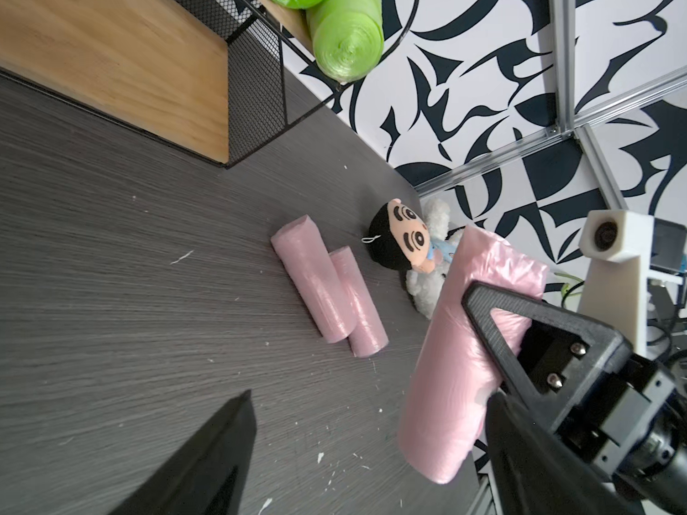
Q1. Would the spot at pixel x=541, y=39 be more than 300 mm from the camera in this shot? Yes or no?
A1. yes

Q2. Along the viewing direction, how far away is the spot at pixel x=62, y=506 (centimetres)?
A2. About 18.6 cm from the camera.

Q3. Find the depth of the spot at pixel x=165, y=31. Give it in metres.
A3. Roughly 0.297 m.

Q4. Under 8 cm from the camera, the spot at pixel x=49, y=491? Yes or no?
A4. no

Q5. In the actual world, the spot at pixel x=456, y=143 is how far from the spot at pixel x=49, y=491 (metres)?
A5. Best guess: 0.873 m.

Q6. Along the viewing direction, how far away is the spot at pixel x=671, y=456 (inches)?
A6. I'd estimate 6.9 in.

